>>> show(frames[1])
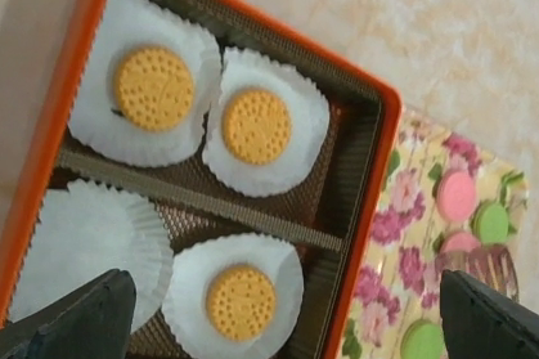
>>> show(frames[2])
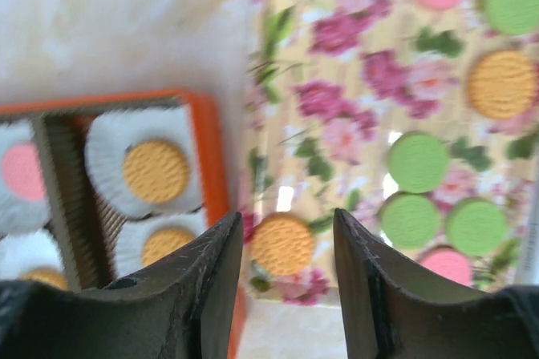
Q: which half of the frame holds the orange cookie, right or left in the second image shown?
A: Right.
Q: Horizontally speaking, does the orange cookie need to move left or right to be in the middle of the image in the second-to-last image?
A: Right.
